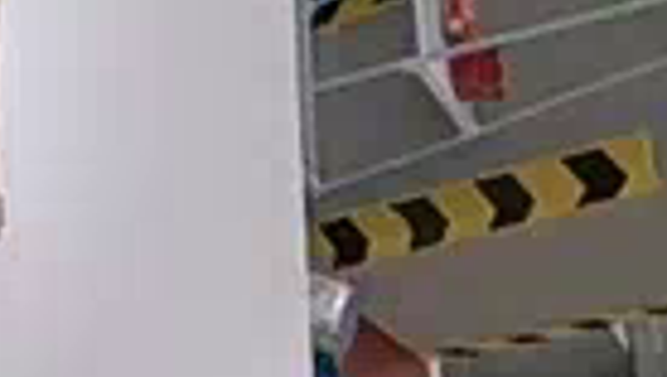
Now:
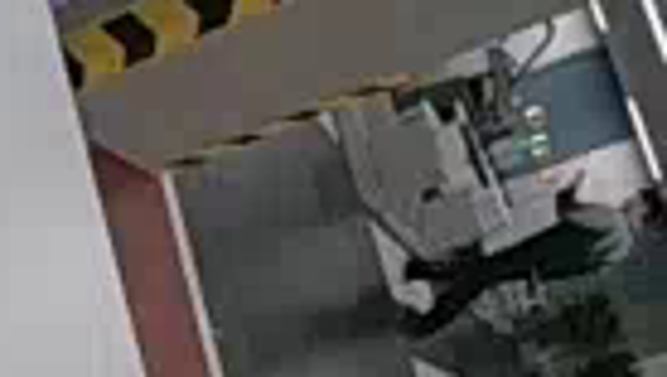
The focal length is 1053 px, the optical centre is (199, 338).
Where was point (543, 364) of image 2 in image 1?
out of view
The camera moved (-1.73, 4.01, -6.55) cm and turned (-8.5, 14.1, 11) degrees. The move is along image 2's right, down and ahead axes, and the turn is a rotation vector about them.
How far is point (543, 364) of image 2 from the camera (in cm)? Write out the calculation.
In image 1: out of view, so can't triangulate
Depth ~ 1429.2 cm
